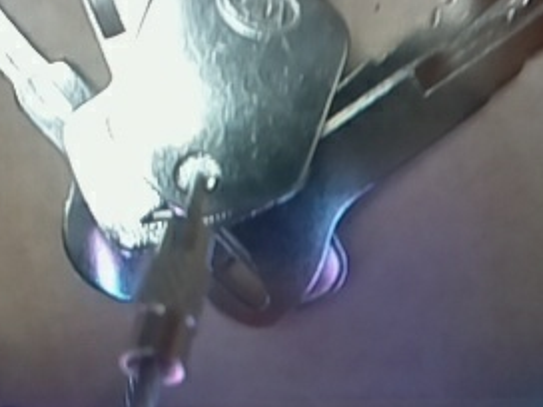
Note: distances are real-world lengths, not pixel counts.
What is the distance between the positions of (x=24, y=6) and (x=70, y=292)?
3.5 centimetres

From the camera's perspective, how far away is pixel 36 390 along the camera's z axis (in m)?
0.09

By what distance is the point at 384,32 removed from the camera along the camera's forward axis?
0.262 ft

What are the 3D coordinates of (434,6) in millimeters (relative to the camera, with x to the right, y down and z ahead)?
(20, -24, 79)

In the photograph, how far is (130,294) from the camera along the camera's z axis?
0.271ft

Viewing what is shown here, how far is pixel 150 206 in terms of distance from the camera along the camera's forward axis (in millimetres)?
76

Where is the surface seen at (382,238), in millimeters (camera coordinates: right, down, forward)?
(14, 4, 84)

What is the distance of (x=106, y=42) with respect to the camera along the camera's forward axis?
0.08m

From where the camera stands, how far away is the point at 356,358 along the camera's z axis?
8.7 centimetres

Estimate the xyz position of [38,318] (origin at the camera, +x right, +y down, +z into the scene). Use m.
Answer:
(-0.030, 0.015, 0.084)

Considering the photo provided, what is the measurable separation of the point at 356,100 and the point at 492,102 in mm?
18

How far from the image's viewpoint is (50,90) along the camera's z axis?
0.08 metres

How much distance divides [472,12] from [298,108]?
2.5 cm

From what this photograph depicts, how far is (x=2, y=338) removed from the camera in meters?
0.09

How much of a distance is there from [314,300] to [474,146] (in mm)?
28

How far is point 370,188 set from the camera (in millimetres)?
81
